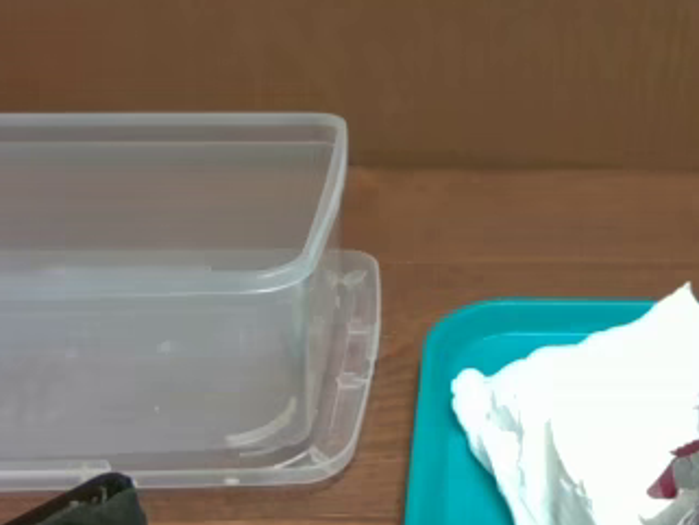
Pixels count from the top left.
How far into the scene is the point at (545, 177), counting from the camera in cm? Round it. Leave out the unit.

58

What's the depth of the point at (693, 94) in this frame in cm? Round it. Leave out the unit.

54

Distance from the point at (693, 94) to the point at (545, 177) in cm? Round it. Leave out the unit.

14

Give me the depth of the point at (615, 51). (Unit: cm) Round it. Leave out the unit.

54

Seen from the camera, which is farther off, the point at (297, 212) or the point at (133, 410)?

point at (297, 212)

The point at (86, 299) is it farther from camera than the point at (227, 221)? (yes/no)

no

what's the real distance the point at (297, 212) to the point at (227, 221)
(Unit: cm) Round it. Leave out the unit.

4

